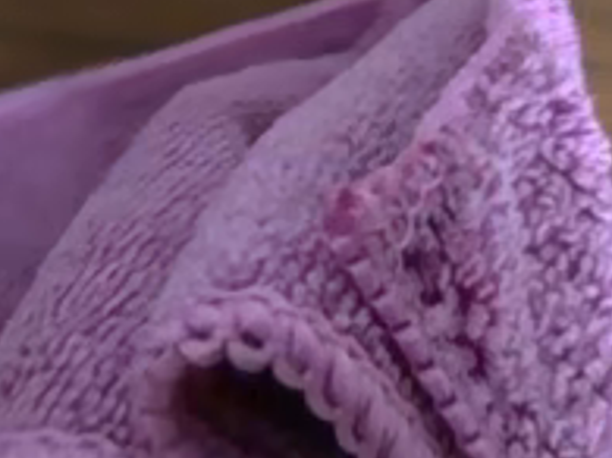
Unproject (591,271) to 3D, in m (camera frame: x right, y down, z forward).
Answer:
(0.030, 0.004, 0.104)

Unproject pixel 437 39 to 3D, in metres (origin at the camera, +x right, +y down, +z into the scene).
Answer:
(0.015, -0.022, 0.117)

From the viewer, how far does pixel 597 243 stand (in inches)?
4.16

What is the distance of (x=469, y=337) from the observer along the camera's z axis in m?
0.087

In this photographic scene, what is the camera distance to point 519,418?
85 millimetres

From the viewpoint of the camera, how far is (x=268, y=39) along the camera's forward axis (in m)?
0.187

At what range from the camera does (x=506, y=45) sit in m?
0.113

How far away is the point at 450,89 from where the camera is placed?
0.109 m

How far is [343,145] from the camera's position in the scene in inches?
4.03

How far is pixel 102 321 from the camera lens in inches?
3.95

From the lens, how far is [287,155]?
0.338 ft

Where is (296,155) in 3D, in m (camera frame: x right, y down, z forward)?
(0.000, -0.007, 0.102)
